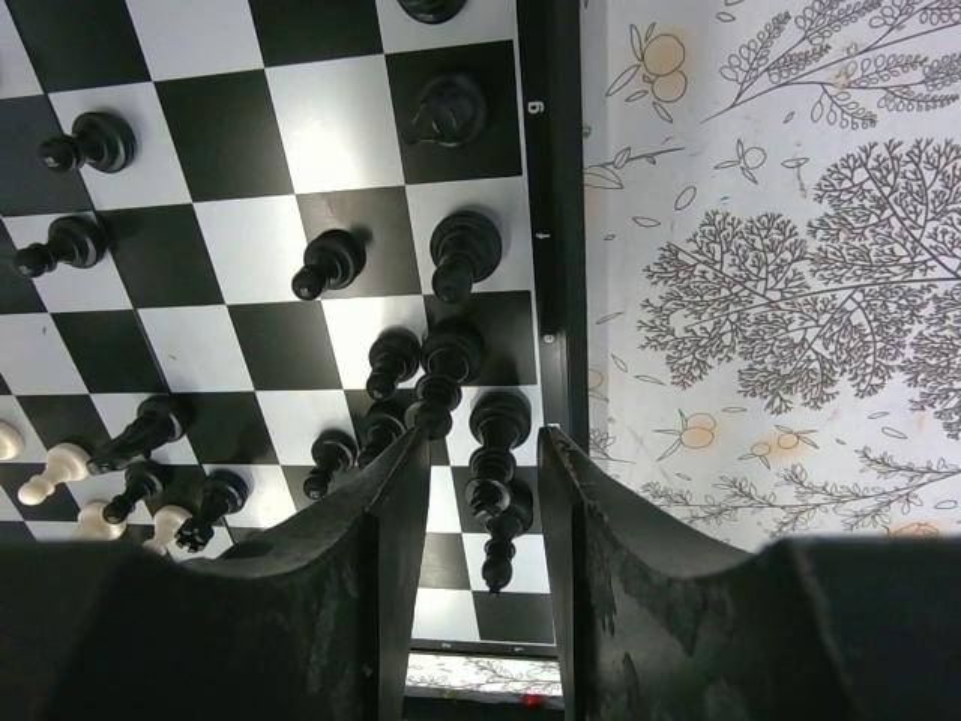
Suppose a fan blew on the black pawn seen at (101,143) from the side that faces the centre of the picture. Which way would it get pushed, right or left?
Left.

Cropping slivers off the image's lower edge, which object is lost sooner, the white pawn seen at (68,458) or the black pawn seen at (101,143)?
The white pawn.

